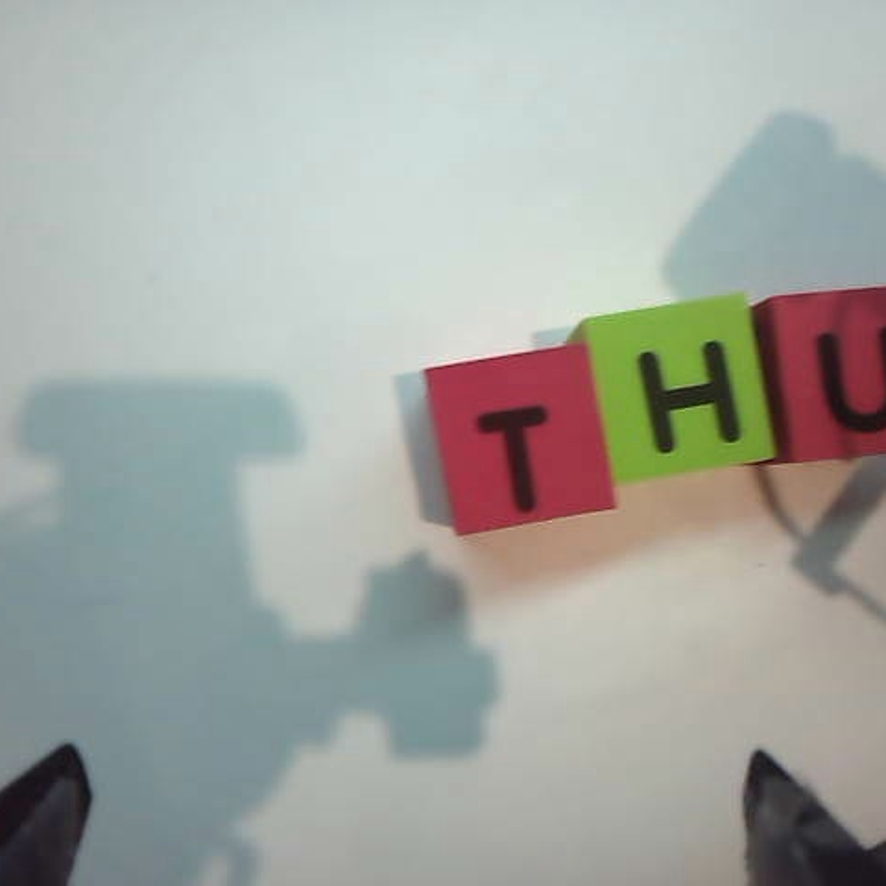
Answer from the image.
- To drag the lime-green block located at (676, 368) away from the red block located at (517, 419), should I pull it rightward in the picture?
- Yes.
- If a line-scan sensor read this frame column by column starting from the left edge, which would it capture first, the lime-green block located at (676, 368) or the red block located at (517, 419)?
- The red block.
